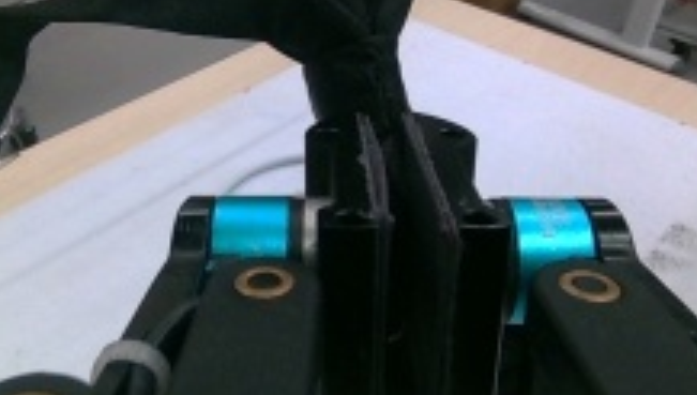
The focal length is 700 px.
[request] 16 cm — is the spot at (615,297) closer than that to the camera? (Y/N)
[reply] Y
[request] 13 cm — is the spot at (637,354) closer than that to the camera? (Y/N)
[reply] Y
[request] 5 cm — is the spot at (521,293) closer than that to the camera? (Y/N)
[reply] N
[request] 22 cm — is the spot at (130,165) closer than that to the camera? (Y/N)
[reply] N
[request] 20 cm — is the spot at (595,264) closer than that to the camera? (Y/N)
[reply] Y
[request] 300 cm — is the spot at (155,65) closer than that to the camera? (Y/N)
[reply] Y
